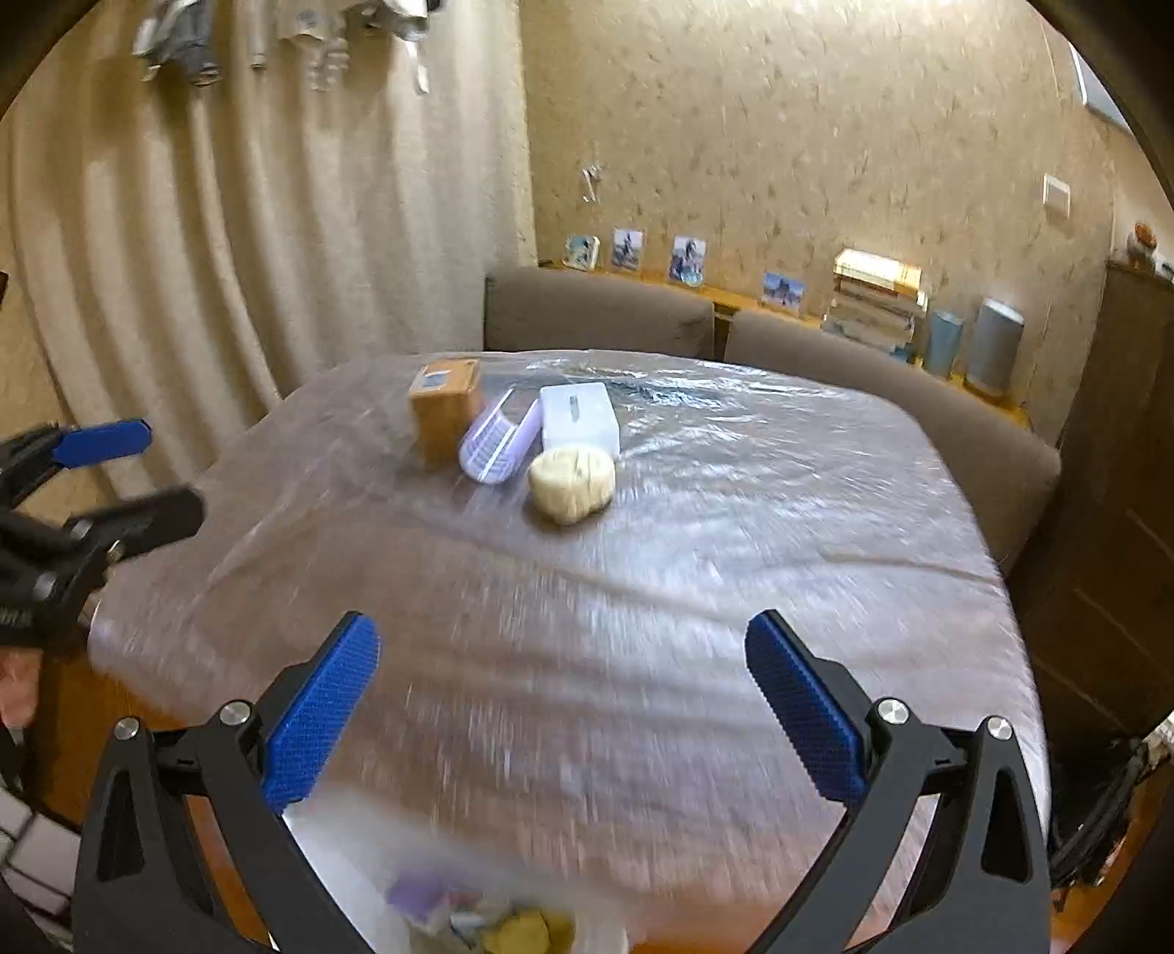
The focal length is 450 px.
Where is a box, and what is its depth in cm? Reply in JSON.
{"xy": [446, 389], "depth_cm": 29.9}
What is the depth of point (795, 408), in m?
0.365
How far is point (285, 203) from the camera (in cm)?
90.1
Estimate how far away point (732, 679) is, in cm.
18.8
